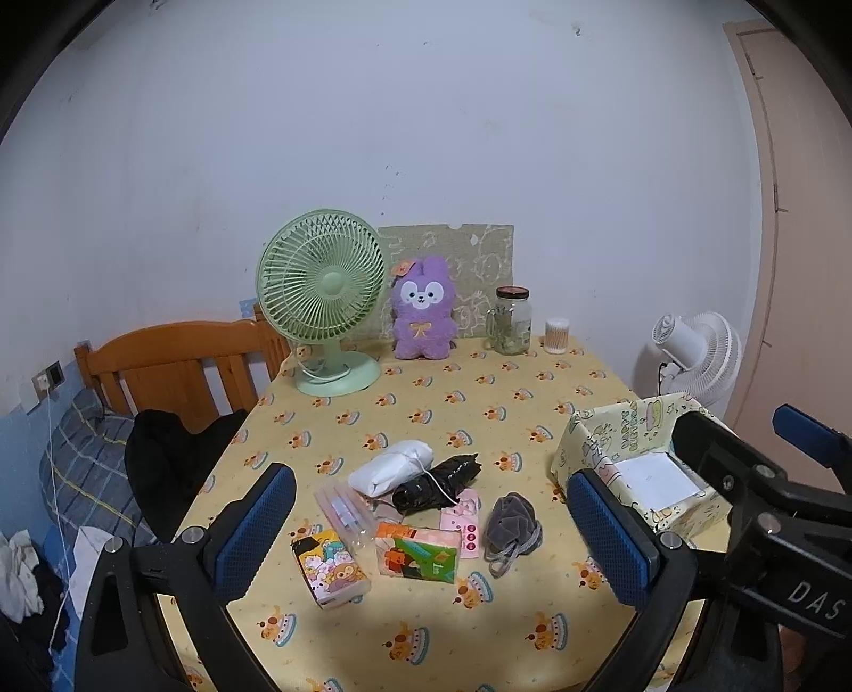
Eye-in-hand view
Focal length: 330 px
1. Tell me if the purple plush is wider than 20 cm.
no
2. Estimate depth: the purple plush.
67.5 cm
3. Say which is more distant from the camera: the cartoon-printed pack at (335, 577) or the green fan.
the green fan
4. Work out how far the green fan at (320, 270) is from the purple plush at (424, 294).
27.2 cm
